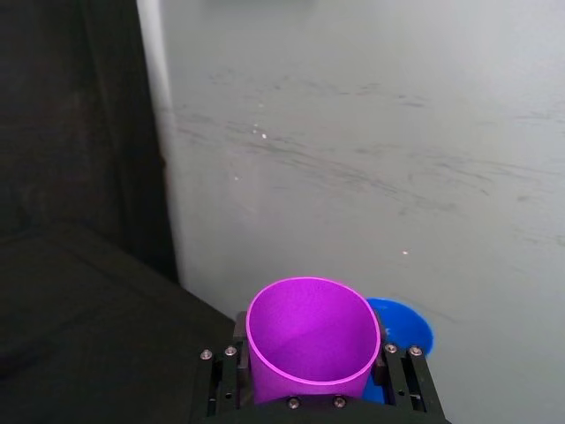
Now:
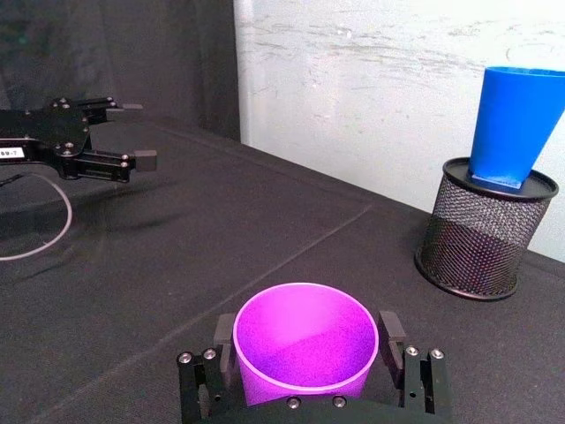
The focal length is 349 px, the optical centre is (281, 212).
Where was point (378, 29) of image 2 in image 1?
[290, 135]
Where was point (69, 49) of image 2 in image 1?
out of view
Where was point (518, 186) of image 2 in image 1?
out of view
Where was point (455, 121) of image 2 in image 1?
[370, 234]
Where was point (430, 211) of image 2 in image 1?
hidden
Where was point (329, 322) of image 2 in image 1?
moved
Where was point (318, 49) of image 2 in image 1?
[236, 144]
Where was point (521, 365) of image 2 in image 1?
out of view
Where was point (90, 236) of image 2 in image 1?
out of view
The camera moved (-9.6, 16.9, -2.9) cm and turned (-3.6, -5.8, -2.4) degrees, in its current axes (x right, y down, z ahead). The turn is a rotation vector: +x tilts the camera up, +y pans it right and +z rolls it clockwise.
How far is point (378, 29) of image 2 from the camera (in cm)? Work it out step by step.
In image 1: (290, 135)
Lens distortion: small
Without the rotation = (290, 135) rotated by (3.6, 5.8, 2.4) degrees = (330, 112)
Parallax in y = 112 − 29 = 83 px
Pixels from centre = 112 − 212 = -100 px
Depth = (focal length × move down − pixels from centre × move ahead) / parallax = (349 × 16.9 − (-100) × (-2.9)) / 83 = (5898.1 − 290) / 83 = 5608.1 / 83 = 67.6 cm
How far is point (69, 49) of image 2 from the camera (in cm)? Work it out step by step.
In image 1: out of view, so can't triangulate
Depth ≈ 64.9 cm
